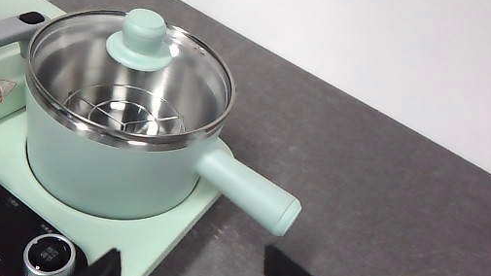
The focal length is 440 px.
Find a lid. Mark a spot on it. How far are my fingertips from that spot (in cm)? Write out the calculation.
Where the fingertips would meet: at (195, 262), depth ~ 12.3 cm
Lid: at (126, 80), depth ~ 37.9 cm
Ahead = object depth - fingertip depth = 37.9 - 12.3 = 25.6 cm
Right of the fingertips ~ -5.7 cm
Down from the fingertips ~ -9.6 cm
Distance = sqrt(ahead**2 + right**2 + down**2) = sqrt(25.6**2 + (-5.7)**2 + (-9.6)**2) = 27.9 cm
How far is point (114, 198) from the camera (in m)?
0.33
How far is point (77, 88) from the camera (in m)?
0.36
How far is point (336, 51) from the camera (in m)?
0.67
